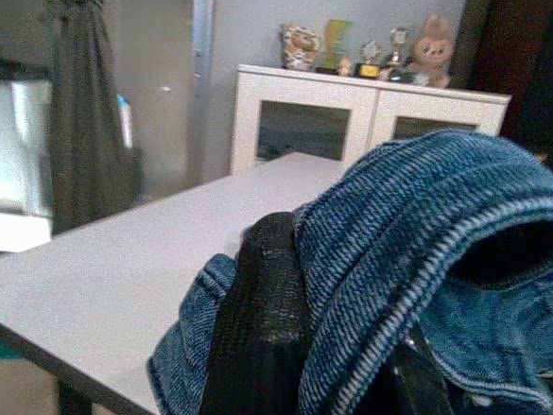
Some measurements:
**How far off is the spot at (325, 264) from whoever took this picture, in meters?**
approximately 0.064 meters

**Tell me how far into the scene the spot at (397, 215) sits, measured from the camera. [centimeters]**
approximately 6.2 centimeters

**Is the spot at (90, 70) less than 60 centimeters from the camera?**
no

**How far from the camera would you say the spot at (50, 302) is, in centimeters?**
approximately 27.7 centimeters

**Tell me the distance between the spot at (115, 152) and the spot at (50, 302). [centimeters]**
approximately 98.3 centimeters

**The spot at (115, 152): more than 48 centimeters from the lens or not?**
yes

